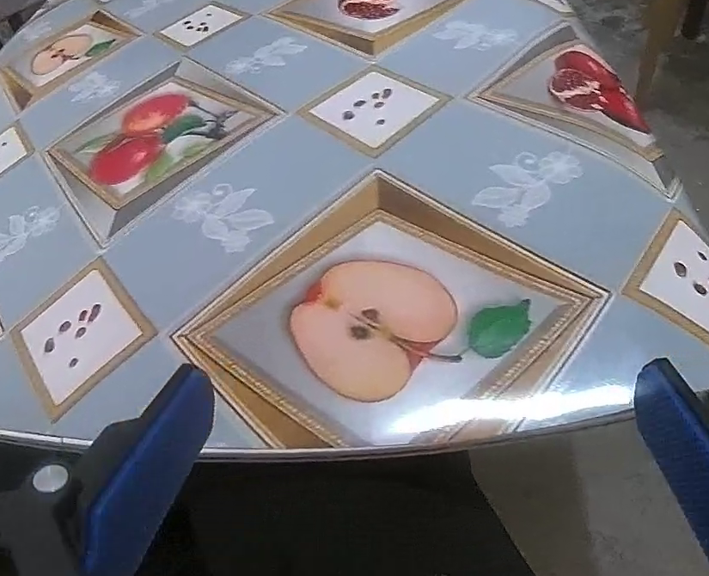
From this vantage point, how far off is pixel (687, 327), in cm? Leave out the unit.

18.6

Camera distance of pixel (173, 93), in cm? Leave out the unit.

33.9

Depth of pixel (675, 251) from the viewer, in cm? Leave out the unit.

20.8

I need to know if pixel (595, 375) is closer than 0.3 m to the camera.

Yes

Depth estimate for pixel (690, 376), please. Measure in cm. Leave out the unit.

17.5

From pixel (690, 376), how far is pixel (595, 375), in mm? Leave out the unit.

40

